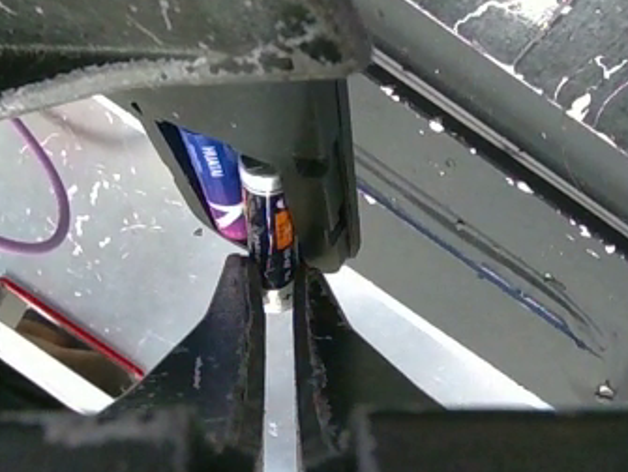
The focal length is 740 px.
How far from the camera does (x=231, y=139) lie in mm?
103

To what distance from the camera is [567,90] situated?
30.3 cm

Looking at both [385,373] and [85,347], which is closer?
[385,373]

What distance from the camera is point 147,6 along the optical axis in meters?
0.064

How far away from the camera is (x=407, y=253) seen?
1.321ft

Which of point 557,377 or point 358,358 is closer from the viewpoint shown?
point 358,358

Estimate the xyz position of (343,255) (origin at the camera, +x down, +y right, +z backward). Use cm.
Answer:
(0.4, 0.6, -14.1)

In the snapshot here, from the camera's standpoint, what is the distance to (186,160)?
0.126m

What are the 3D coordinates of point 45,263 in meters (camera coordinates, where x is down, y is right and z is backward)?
(0.022, -0.219, -0.597)

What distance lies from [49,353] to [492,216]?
0.499m

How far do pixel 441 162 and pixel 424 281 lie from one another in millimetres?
83

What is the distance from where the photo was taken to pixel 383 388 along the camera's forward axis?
85 millimetres

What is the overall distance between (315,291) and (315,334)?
0.024 meters

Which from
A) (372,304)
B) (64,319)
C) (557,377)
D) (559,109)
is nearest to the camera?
(559,109)

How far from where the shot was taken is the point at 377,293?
17.15 inches

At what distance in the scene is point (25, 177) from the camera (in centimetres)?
52.3

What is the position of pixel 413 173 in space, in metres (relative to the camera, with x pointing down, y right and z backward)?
(-0.032, 0.049, -0.367)

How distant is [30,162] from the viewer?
508 millimetres

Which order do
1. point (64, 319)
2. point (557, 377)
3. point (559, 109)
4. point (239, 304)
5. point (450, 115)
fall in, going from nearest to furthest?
point (239, 304), point (559, 109), point (450, 115), point (557, 377), point (64, 319)

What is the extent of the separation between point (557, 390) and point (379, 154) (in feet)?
0.573

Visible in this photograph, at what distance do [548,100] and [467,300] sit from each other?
13.6 centimetres

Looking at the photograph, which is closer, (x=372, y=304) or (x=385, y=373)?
(x=385, y=373)

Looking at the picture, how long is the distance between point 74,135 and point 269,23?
1.438ft
